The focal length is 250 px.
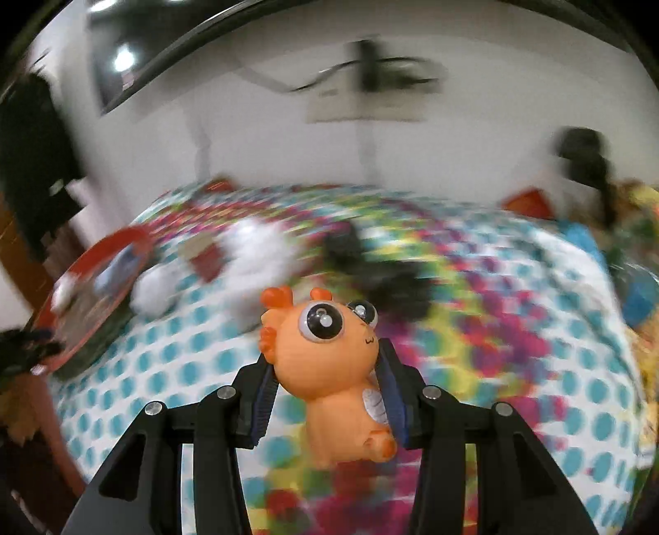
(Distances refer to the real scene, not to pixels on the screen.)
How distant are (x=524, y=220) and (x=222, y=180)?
21.77 inches

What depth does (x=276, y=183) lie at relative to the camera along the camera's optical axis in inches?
17.52

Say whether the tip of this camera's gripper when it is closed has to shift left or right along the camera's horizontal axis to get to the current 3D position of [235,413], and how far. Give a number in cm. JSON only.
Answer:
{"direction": "left", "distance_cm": 3.1}

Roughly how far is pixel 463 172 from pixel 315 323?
0.337 metres

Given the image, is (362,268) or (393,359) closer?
(393,359)

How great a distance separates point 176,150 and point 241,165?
20.8cm

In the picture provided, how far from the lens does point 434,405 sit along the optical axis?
0.069 meters

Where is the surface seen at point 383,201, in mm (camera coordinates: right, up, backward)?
(78, 113, -347)

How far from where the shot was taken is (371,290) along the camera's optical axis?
0.197 metres

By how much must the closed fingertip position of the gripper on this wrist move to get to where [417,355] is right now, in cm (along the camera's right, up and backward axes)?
(6.6, -2.1, -4.8)

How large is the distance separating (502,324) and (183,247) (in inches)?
13.16

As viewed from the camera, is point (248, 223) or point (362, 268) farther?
point (248, 223)

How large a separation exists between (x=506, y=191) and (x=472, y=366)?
279mm

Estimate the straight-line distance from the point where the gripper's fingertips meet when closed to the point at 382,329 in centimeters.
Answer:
8.2

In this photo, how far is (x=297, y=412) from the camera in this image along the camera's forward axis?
0.158 metres

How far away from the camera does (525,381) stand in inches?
5.43

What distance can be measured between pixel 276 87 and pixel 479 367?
0.440 meters

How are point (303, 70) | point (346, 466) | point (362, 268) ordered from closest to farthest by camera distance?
point (346, 466), point (362, 268), point (303, 70)

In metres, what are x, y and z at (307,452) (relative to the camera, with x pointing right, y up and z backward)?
(-0.014, -0.111, -0.136)

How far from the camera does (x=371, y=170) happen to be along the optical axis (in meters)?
0.363

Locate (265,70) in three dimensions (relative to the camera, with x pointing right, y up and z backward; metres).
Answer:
(-0.098, 0.327, -0.288)

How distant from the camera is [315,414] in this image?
0.308 feet

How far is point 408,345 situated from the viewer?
0.605 feet

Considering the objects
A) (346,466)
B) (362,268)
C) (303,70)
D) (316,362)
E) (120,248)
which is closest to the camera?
(316,362)

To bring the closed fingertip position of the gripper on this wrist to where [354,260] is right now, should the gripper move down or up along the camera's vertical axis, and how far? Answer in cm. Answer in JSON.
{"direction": "up", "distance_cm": 5.4}

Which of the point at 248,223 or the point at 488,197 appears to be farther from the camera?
the point at 488,197

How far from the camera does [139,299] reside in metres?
0.218
